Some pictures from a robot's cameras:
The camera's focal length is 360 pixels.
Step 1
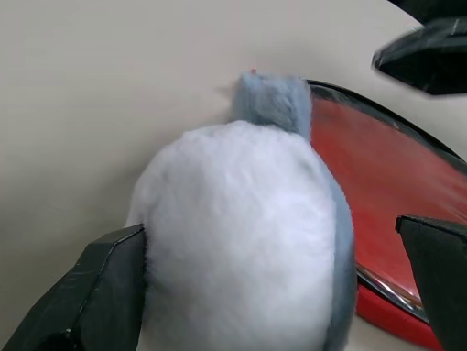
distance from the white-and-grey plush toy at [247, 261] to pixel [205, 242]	1.0 cm
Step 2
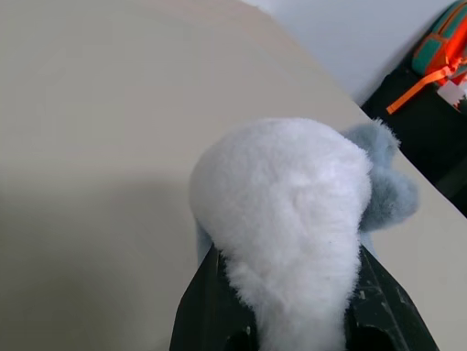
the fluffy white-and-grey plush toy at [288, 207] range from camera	6.8 cm
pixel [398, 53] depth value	101.0 cm
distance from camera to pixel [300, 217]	6.7 cm
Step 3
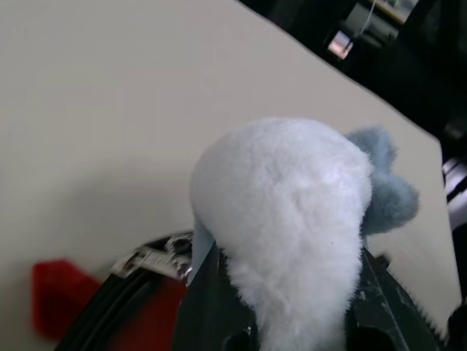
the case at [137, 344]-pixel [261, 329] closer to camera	Pixel [261, 329]
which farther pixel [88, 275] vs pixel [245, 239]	Pixel [88, 275]
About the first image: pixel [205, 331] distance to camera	7.6 cm
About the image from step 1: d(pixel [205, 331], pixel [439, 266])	5.6 cm
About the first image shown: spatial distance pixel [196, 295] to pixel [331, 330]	3.2 cm
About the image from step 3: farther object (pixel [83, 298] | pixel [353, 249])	Pixel [83, 298]
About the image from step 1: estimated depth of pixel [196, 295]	7.8 cm
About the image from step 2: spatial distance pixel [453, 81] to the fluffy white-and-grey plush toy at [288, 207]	125.0 cm
